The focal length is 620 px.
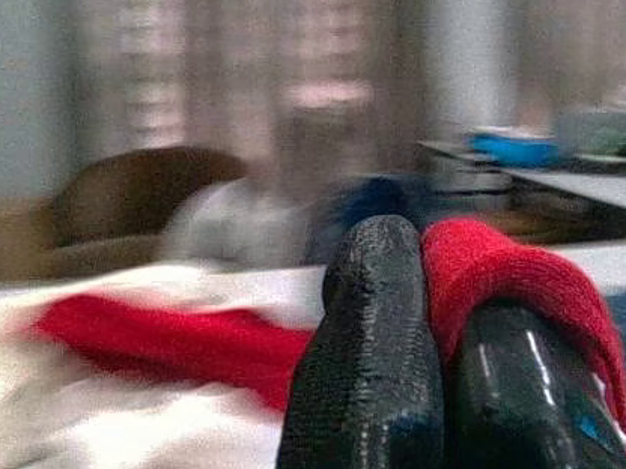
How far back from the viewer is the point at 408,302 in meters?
0.07

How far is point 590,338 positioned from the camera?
2.48 inches

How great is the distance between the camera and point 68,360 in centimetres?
35.6

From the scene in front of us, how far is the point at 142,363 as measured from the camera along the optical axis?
1.198ft

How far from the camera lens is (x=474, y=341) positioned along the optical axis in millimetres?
62

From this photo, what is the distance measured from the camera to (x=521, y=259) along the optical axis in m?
0.07

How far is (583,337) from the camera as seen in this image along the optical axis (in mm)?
63

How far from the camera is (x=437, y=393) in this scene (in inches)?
2.28
